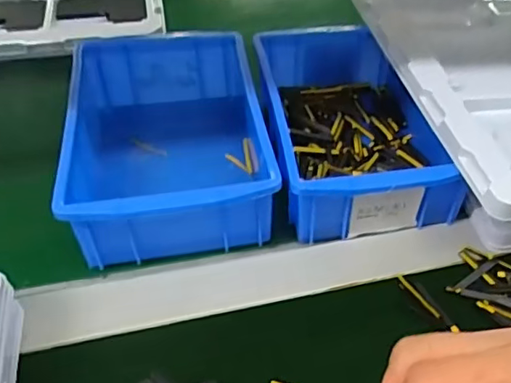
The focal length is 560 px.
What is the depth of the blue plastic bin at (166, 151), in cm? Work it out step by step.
Opposite edges: (166, 34), (166, 257)
True span ≈ 16.9 cm
Span in the image = 257 - 34 = 223 px
Depth = focal length · true span / span in the image = 560 · 16.9 / 223 = 42.4 cm
